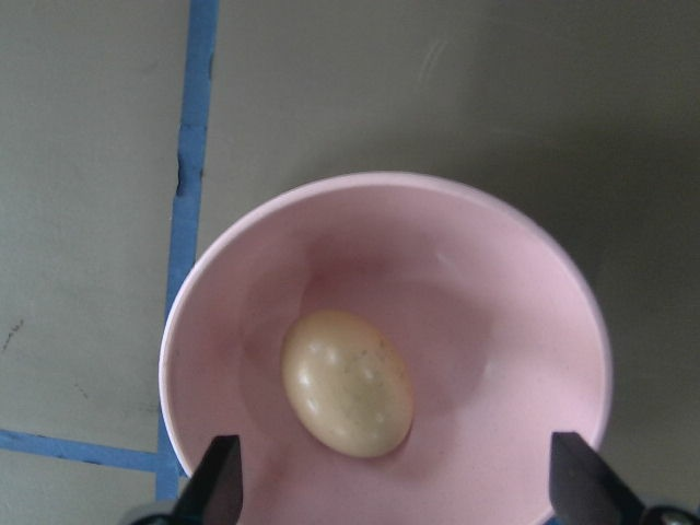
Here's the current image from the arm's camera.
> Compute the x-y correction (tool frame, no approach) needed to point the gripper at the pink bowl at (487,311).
right: 37 millimeters; up: 37 millimeters
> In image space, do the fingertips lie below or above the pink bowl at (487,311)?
below
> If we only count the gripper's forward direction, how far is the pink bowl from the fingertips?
approximately 29 millimeters
